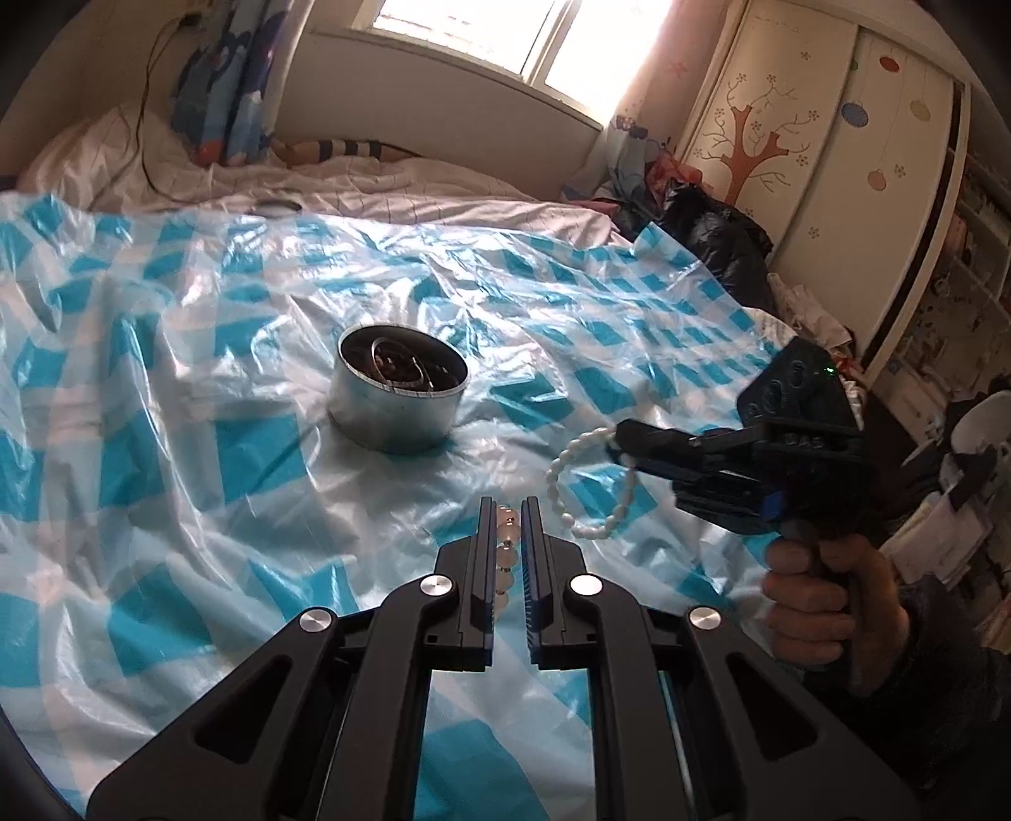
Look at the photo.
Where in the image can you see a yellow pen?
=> No yellow pen in view, so I can't say.
At which pixel can you see the blue-and-white plastic sheet, and how far away, in millimeters?
=> 190,354, 211 millimetres
round metal tin visible? Yes or no?
=> Yes.
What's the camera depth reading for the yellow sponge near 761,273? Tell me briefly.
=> I can't find the yellow sponge in this picture.
